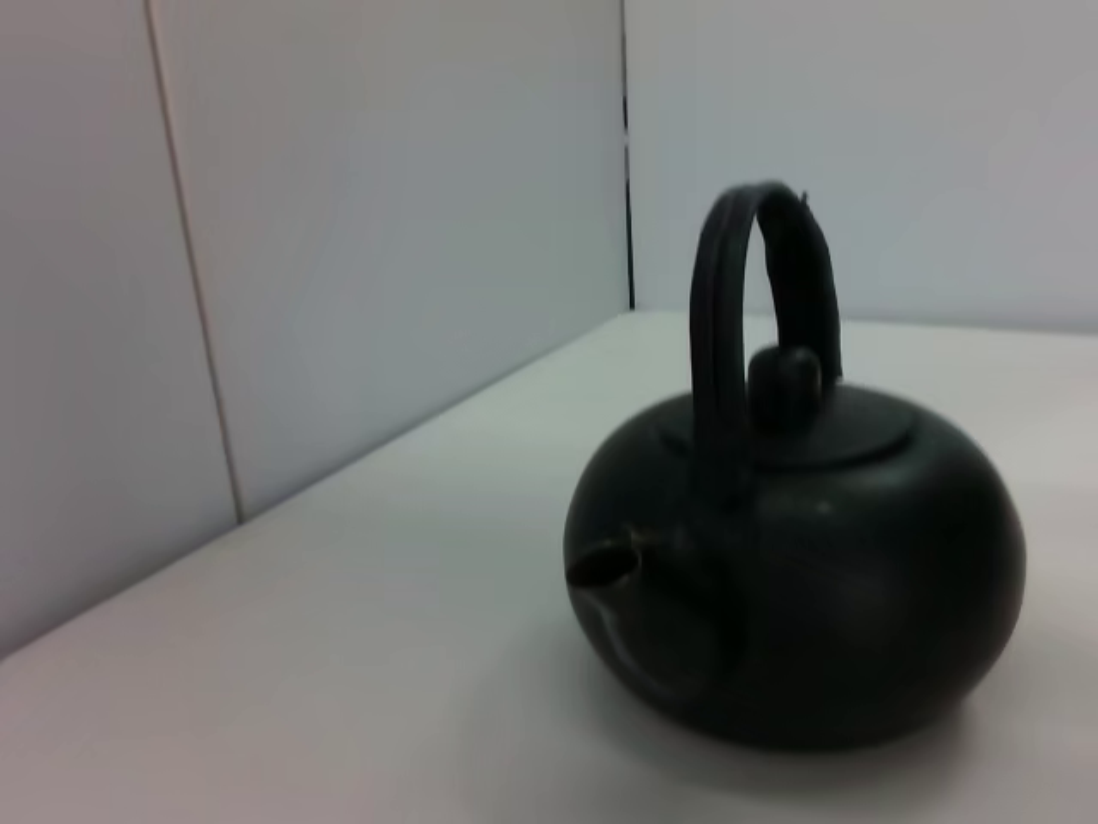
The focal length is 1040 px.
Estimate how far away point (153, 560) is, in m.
0.45
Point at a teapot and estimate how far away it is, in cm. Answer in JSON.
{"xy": [824, 593], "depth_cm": 26.5}
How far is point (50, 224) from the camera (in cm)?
38.8
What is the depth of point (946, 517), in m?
0.28
